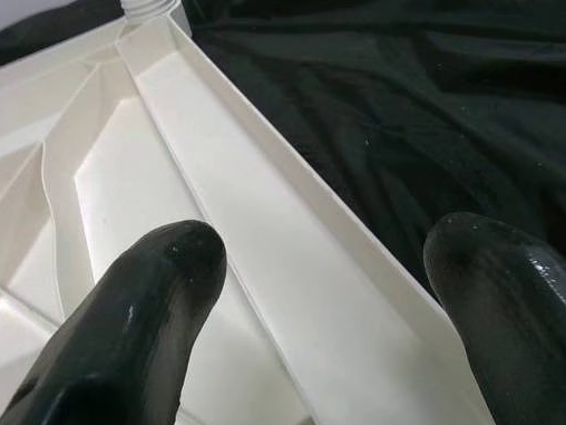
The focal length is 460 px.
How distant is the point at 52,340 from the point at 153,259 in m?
0.02

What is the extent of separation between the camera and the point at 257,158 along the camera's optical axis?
0.23 meters

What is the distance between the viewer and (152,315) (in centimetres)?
6.5

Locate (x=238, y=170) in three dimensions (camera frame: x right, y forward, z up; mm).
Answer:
(-21, 221, 21)

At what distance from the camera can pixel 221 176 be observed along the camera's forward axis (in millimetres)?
218

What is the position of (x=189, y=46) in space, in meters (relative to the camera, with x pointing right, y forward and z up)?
(-0.063, 0.306, 0.112)

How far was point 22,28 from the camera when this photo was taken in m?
0.47

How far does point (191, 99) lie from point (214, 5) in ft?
0.79

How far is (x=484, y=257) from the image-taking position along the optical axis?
0.08 meters

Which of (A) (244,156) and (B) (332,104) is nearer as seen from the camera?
(A) (244,156)

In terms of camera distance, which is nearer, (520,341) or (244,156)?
(520,341)

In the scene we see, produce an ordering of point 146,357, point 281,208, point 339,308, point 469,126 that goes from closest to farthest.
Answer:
point 146,357 → point 339,308 → point 281,208 → point 469,126

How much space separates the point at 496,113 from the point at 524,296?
0.22 metres

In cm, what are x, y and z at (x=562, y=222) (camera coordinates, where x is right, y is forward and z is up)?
(12.7, 20.4, -0.5)

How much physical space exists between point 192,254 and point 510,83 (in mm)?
259

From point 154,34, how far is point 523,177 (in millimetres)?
254

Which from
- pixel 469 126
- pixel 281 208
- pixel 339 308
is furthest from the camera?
pixel 469 126

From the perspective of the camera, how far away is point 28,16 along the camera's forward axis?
0.49 meters

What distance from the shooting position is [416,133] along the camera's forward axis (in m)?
0.26

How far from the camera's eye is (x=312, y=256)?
0.566ft

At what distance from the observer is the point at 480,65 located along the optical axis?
29.1cm

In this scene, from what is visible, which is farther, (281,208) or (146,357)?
(281,208)

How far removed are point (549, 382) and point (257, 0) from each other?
1.500ft
